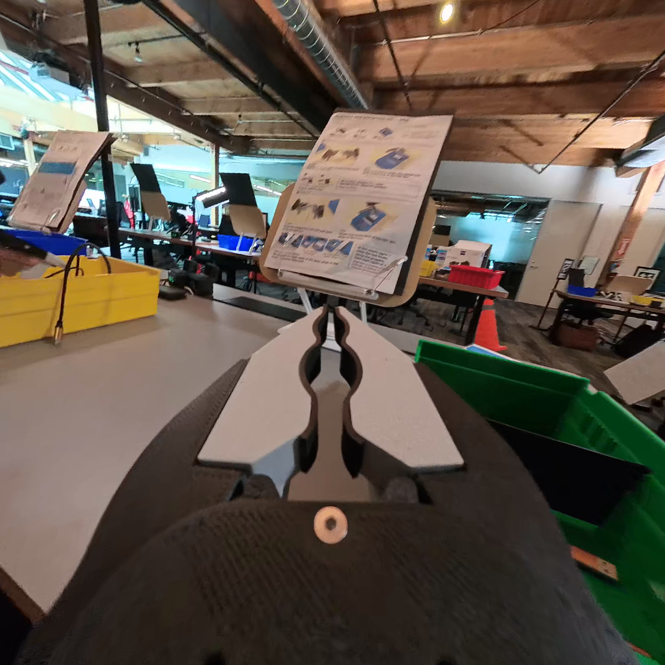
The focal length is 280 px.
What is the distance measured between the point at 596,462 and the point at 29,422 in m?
0.553

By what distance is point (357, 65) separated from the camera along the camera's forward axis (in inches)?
153.09

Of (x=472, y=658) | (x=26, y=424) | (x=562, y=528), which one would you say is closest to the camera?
(x=472, y=658)

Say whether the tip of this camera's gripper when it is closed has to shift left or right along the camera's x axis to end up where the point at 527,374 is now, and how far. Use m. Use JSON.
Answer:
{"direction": "right", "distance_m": 0.261}

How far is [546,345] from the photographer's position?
361.2 cm

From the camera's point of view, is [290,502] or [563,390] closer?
[290,502]

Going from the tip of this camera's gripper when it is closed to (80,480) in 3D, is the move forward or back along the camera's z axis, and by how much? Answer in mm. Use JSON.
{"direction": "forward", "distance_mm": 89}

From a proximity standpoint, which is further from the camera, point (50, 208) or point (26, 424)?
point (50, 208)

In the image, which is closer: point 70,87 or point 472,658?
point 472,658

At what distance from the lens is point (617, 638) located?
41mm

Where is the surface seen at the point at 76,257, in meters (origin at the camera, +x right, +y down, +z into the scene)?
(-0.566, -0.165, 0.616)

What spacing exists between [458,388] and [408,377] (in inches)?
14.26

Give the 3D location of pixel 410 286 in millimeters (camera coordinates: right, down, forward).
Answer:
(144, -84, 514)

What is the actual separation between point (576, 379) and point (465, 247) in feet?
6.623

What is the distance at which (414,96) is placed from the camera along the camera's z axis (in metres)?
4.714

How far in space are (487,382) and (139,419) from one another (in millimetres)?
446

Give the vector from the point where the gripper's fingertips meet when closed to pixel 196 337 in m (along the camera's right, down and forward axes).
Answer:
(-0.274, 0.024, 0.410)

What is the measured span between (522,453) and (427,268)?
1.770 metres

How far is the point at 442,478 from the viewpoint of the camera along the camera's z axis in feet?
0.201

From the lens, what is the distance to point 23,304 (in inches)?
16.65

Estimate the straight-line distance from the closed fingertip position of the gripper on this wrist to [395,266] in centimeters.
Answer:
39.1

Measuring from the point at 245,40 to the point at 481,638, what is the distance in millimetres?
3849

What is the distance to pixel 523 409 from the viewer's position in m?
0.383

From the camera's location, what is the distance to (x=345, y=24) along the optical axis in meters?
3.393

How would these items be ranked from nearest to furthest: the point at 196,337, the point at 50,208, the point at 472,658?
the point at 472,658 < the point at 196,337 < the point at 50,208

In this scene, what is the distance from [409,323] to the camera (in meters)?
3.672

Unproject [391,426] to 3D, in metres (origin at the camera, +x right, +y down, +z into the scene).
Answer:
(0.015, 0.024, 0.073)
